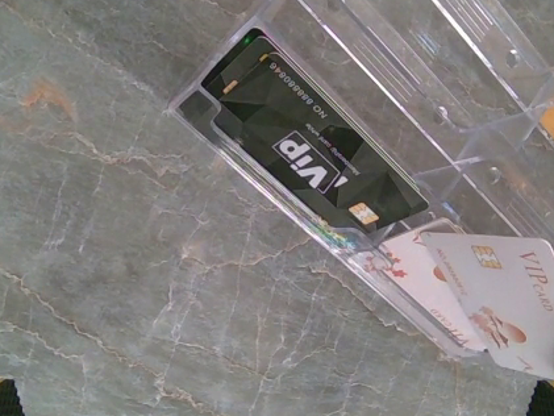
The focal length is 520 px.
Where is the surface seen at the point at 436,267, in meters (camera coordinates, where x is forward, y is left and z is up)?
(0.224, -0.069, -0.026)

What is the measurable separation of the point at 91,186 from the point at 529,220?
0.235m

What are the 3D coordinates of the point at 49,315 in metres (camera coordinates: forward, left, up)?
(0.194, 0.087, -0.041)

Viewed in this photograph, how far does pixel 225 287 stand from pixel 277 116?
7.7 centimetres

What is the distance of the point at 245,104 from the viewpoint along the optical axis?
0.638ft

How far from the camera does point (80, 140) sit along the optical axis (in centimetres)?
19.8

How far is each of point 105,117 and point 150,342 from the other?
92 mm

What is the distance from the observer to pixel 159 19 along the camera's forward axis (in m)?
0.209

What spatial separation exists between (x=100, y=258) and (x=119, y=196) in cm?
2.5

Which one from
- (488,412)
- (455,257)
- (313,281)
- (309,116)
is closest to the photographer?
(309,116)

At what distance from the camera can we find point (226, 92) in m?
0.193

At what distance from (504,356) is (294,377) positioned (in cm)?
9.8

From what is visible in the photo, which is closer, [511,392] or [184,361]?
[184,361]

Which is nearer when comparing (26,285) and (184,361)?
(26,285)

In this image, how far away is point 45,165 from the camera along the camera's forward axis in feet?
0.634

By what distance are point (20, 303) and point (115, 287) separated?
35 millimetres

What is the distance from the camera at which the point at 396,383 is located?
259 millimetres

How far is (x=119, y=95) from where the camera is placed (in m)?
0.203

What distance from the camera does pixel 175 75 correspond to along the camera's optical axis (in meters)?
0.212

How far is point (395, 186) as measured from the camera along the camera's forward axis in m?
0.201

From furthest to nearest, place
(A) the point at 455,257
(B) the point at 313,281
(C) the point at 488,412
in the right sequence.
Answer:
1. (C) the point at 488,412
2. (B) the point at 313,281
3. (A) the point at 455,257

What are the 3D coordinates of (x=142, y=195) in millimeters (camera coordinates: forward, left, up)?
(208, 54, 5)

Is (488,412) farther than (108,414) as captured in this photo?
Yes
